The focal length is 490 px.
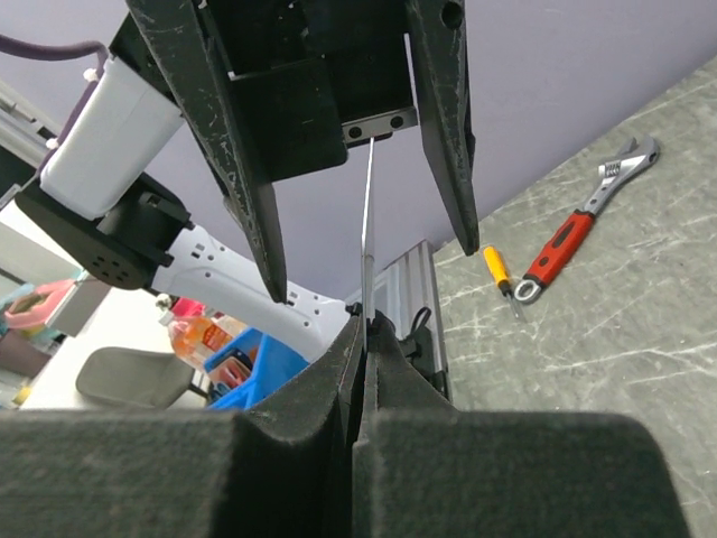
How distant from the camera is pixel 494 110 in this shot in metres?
0.675

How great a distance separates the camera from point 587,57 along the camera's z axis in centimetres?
62.3

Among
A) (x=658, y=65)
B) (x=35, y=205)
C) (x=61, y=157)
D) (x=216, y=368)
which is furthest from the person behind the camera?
(x=216, y=368)

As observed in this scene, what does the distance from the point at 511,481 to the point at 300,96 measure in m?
0.196

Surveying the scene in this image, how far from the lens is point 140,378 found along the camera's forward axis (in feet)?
8.634

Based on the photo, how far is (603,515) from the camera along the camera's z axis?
28 mm

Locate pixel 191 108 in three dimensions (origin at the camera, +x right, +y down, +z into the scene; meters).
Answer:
(-0.056, -0.054, 0.166)

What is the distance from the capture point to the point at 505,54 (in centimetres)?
62.7

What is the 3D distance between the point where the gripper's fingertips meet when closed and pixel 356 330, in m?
0.020

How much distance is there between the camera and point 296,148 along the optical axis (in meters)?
0.218

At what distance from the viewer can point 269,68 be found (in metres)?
0.197

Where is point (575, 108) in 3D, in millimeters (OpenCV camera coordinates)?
(306, -227, 664)

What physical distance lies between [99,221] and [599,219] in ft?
1.744

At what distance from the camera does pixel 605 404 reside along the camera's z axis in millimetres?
423

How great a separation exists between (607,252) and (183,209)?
456mm

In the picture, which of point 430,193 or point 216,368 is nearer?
point 430,193

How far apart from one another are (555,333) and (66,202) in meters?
0.481

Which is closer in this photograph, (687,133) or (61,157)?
(61,157)

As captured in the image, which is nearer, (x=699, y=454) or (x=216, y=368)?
(x=699, y=454)

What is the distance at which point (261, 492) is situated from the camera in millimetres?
41

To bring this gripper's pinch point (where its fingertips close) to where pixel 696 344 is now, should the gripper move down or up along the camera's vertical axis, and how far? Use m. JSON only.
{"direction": "down", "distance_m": 0.047}

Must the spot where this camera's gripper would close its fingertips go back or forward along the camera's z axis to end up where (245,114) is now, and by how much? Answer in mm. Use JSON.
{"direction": "forward", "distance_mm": 54}

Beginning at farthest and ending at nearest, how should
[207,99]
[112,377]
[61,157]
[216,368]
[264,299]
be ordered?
1. [112,377]
2. [216,368]
3. [264,299]
4. [61,157]
5. [207,99]

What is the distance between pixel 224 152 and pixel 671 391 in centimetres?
40.3

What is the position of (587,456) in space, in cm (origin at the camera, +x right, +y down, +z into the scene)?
(1.5, 1.2, 3.0)

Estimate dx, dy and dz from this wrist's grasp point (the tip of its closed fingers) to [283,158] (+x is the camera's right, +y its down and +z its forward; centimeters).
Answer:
(-3.7, -6.7, 7.1)

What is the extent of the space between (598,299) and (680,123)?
0.254 metres
